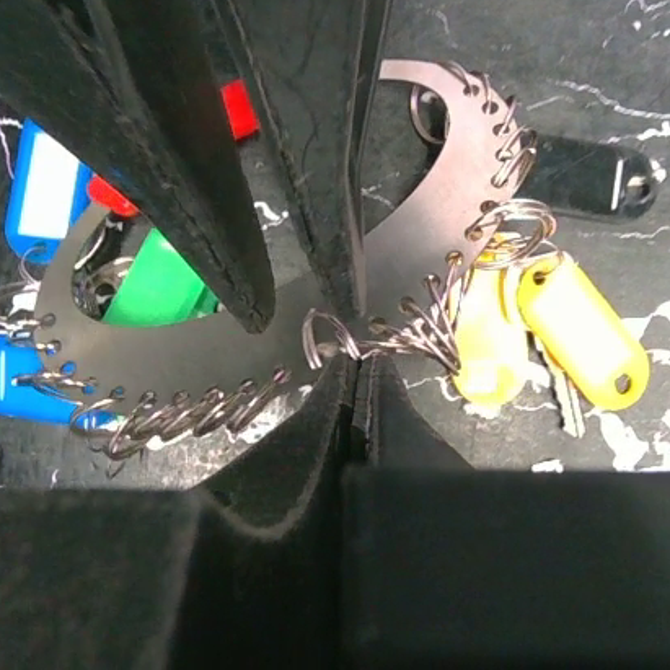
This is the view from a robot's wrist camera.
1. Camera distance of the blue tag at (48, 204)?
20 centimeters.
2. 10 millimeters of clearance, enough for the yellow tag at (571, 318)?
No.
